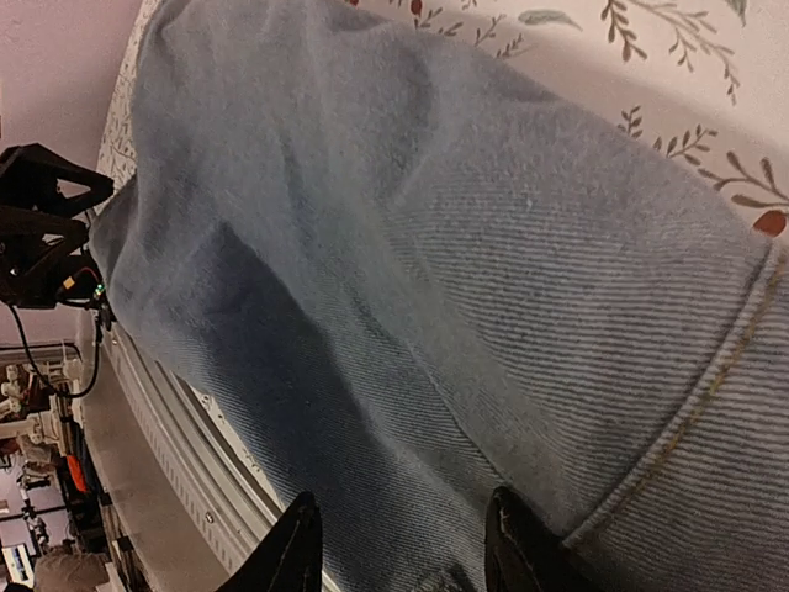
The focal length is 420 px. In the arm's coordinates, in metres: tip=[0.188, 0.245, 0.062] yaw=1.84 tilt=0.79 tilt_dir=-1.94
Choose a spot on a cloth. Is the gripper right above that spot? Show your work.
Cloth: pixel (437, 289)
Where the gripper would land: (461, 470)
Gap right in the image ~ -0.003 m
Gap up in the image ~ 0.053 m
Image right, in the arm's axes = (cos(yaw), sin(yaw)) = (cos(1.84), sin(1.84)) = (-0.266, 0.964)
Image up, in the arm's axes = (-sin(yaw), cos(yaw)) = (-0.964, -0.266)
Move = gap right * image right + gap up * image up = -0.003 * (-0.266, 0.964) + 0.053 * (-0.964, -0.266) = (-0.050, -0.017) m
New position = tip + move = (0.188, 0.245) + (-0.050, -0.017) = (0.138, 0.228) m
Length of the move = sqrt((-0.050)**2 + (-0.017)**2) = 0.053 m
Lined up (within 0.02 m)? 0.053 >= 0.02, so no
